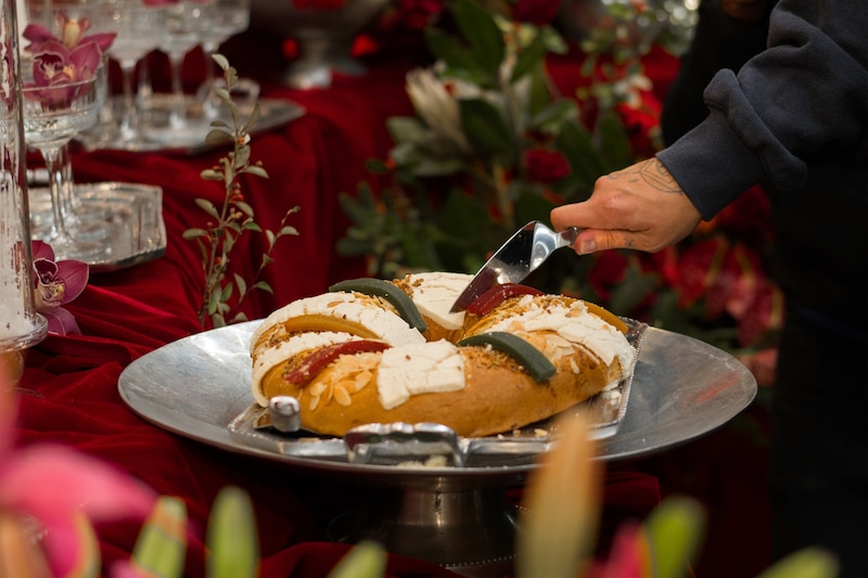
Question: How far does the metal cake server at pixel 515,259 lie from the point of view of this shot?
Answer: Close to 1.41 m.

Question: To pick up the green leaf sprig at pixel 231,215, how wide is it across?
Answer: Approximately 0.10 m.

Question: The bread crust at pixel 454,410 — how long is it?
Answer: around 0.27 m

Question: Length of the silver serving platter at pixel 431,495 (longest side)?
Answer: I make the silver serving platter at pixel 431,495 about 0.46 m.

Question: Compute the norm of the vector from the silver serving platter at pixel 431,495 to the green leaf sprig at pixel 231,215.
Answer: My estimate is 0.40 m.

